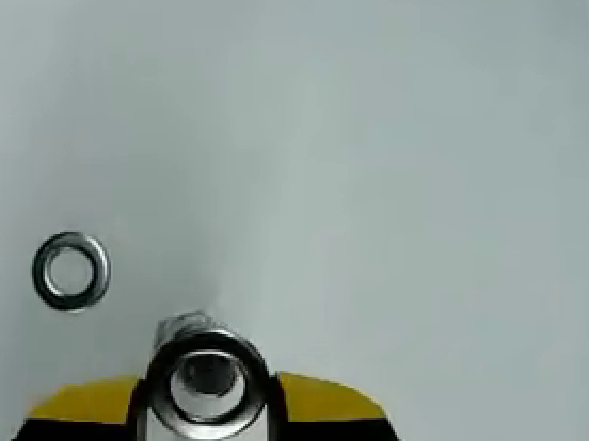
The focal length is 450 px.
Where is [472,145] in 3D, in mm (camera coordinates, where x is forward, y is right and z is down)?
(260, 111, -43)

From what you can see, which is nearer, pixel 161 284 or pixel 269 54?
pixel 161 284

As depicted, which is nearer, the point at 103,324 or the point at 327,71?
the point at 103,324

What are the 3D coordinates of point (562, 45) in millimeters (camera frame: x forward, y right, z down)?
(318, 239, -137)

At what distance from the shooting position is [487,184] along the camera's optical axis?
0.260m

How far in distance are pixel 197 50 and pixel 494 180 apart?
0.626 feet

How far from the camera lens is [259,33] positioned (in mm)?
227

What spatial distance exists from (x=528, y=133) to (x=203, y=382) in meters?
0.265

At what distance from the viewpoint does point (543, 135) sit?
286 millimetres

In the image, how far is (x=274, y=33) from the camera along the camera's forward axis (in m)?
0.230

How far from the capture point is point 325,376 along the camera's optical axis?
21.1 cm

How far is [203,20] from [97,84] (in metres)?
0.067

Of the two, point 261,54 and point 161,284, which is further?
point 261,54

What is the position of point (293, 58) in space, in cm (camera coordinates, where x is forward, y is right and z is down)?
(23.1, 0.2, -8.6)

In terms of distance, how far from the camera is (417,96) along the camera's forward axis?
253 mm

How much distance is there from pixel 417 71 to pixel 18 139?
0.224 m

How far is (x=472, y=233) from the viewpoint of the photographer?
25.1 cm

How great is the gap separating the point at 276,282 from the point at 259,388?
0.087 metres

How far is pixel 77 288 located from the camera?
0.592 ft

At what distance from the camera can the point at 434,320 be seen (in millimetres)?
234

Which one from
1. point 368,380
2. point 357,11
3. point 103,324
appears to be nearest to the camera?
point 103,324

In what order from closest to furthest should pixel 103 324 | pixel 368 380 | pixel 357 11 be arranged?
pixel 103 324 < pixel 368 380 < pixel 357 11

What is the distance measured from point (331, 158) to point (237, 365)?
5.09 inches
